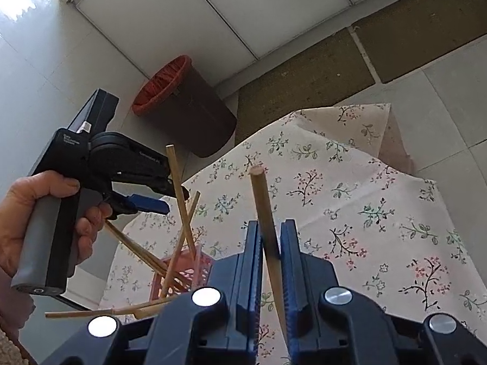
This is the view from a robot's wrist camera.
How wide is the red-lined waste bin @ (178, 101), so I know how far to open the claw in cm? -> 21.5 centimetres.
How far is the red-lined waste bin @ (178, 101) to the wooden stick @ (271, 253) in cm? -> 94.8 centimetres.
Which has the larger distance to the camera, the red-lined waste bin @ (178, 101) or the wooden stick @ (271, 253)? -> The red-lined waste bin.
